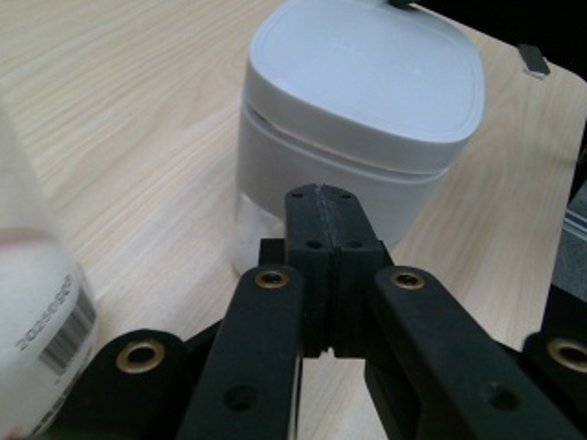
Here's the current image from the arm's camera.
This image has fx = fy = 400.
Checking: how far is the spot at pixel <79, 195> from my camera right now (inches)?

It's about 8.6 in away.

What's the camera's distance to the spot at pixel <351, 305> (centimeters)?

8.6 cm or so.

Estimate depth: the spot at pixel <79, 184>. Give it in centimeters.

Roughly 22.3 cm.

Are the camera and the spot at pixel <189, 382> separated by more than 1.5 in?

yep

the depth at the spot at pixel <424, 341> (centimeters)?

Somewhere near 6.0 cm.

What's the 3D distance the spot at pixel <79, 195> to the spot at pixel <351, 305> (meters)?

The distance is about 0.189 m.

